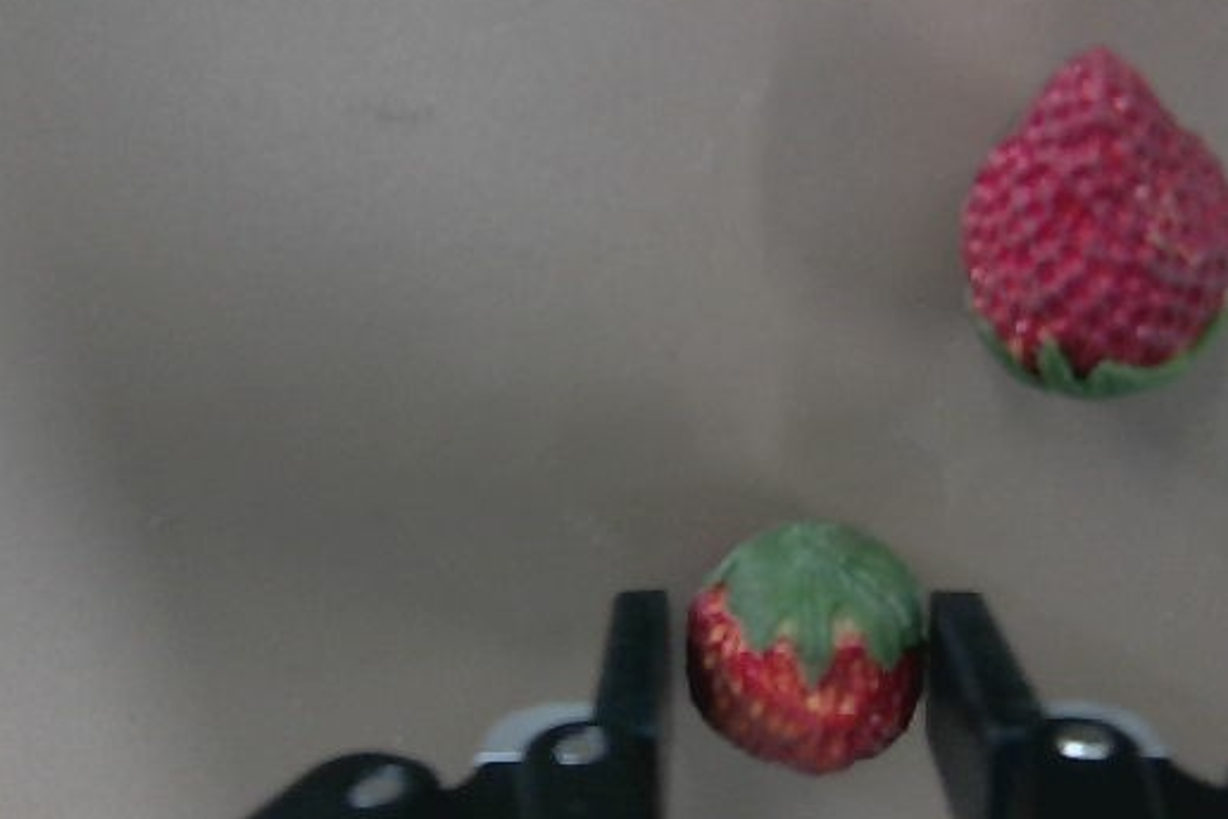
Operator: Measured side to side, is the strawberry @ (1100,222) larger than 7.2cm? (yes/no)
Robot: No
